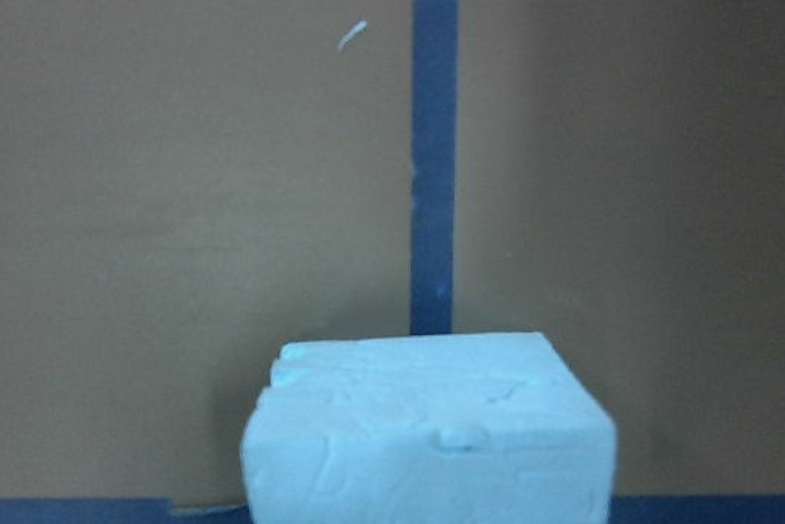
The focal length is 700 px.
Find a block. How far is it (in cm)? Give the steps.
Location: (430, 473)
Opposite edges: (248, 496), (609, 496)
Size in pixels = 609 − 248 = 361 px
Actual size ≈ 5.7 cm
Depth = focal length × actual size ÷ size in pixels = 700 × 5.7 ÷ 361 = 11.1 cm
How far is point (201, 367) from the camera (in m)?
0.170
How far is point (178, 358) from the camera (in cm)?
16.9
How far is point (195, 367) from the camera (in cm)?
17.0
